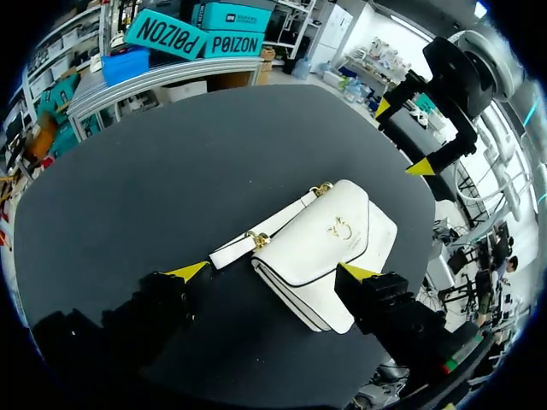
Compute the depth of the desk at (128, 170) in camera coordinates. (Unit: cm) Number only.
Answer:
22.4
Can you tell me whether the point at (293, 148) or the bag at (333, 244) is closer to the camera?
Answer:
bag at (333, 244)
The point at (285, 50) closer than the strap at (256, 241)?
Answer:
No.
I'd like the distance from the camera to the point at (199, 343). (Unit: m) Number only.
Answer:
0.146
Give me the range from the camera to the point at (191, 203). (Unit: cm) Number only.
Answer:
23.2
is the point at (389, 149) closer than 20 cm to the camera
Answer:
No.
